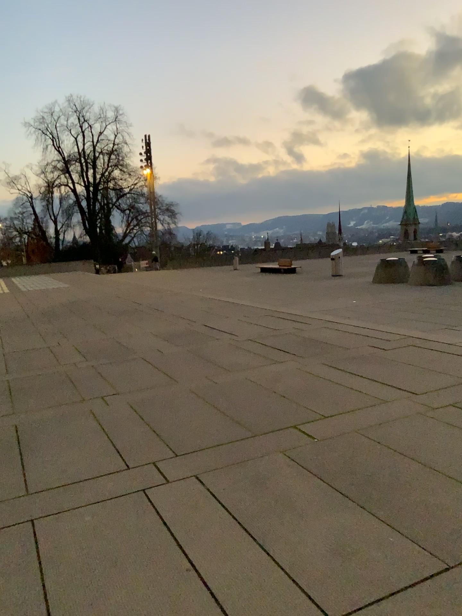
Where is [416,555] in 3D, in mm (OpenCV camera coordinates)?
(987, 1348, 2711)

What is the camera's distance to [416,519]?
3.03 meters

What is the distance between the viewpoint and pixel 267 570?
2668 mm

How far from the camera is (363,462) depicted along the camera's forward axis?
380cm

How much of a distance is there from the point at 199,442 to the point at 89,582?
1.79 metres

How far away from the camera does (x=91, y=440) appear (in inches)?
179

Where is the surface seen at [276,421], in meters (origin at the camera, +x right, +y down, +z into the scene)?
(0.43, 1.11, 4.75)

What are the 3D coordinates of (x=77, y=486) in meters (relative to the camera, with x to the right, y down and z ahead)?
(-1.11, 1.34, 3.72)

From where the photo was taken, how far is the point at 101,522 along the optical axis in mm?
3221

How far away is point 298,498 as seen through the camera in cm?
336

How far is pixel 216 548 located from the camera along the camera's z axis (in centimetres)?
288

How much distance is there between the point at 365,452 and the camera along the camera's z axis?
3.96m

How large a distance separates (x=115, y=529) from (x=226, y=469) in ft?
3.26

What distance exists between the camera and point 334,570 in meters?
2.63
